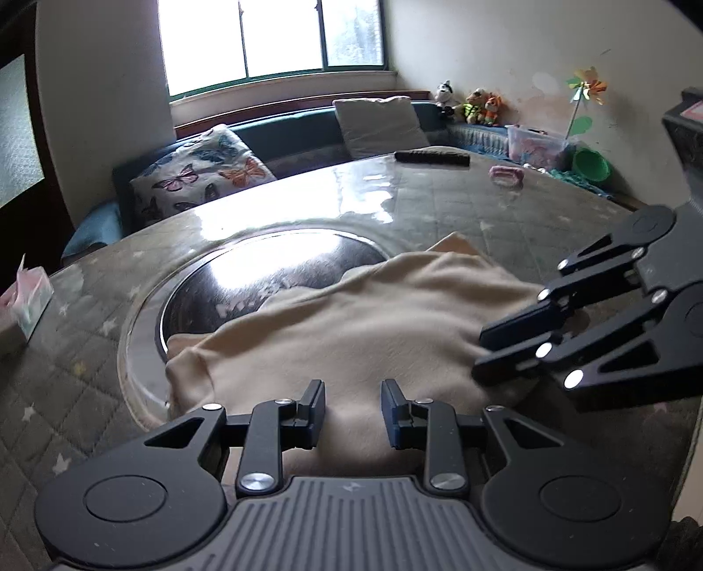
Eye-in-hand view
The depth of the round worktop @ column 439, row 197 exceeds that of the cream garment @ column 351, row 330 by 0.24 m.
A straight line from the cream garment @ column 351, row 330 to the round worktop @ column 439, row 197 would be 0.32 m long.
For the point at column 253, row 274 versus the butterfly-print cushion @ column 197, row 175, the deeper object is the butterfly-print cushion @ column 197, row 175.
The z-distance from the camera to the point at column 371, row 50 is 2.40 m.
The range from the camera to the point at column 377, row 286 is 0.25 m.
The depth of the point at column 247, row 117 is 1.84 m.
